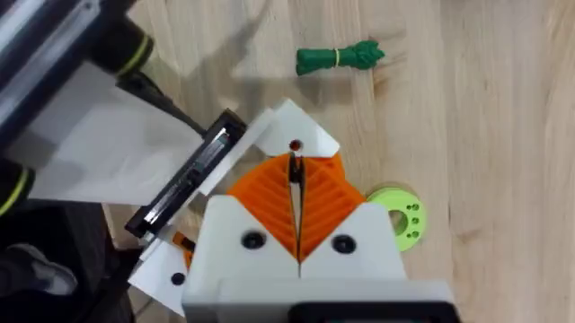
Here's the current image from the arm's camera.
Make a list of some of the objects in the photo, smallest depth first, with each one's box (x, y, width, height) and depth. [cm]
1. green toy broccoli bunch: [296, 40, 89, 35], 37.5 cm
2. lime green plastic ring: [367, 188, 60, 63], 43.0 cm

